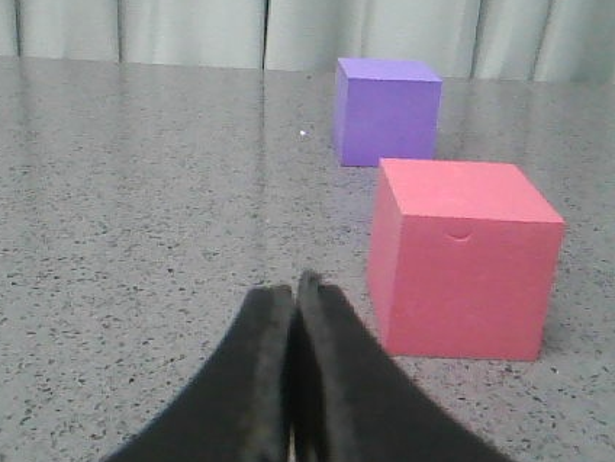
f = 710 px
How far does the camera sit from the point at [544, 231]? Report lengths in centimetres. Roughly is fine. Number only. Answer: 26
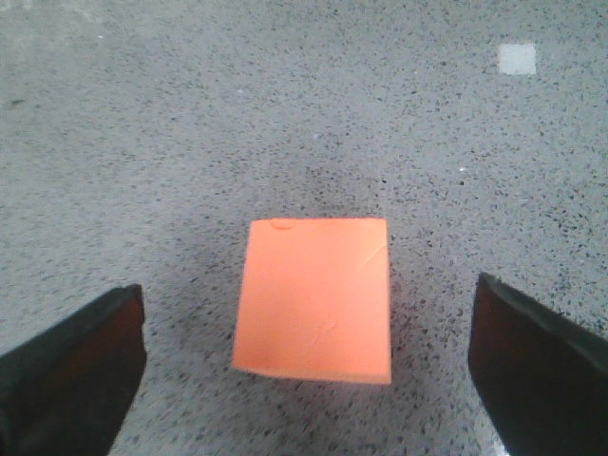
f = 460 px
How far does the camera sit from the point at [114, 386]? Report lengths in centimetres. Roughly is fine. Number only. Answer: 8
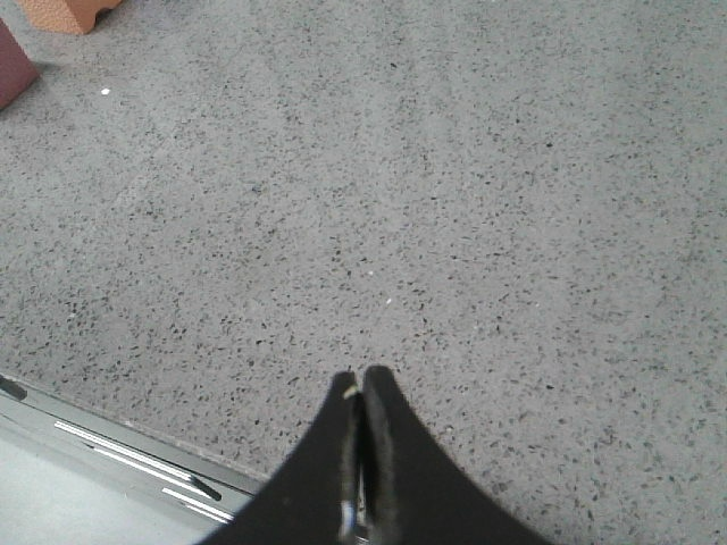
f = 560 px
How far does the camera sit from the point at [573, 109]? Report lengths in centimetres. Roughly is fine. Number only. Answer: 33
